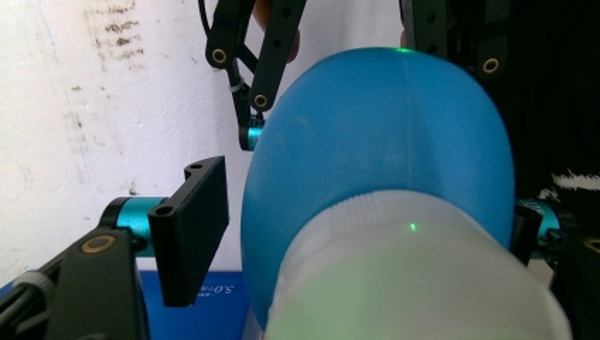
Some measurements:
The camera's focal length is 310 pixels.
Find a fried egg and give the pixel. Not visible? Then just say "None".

None

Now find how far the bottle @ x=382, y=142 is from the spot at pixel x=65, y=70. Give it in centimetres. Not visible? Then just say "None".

30.5 centimeters

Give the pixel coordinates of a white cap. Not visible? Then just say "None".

x=425, y=282

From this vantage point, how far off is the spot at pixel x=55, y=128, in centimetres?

27.8 centimeters

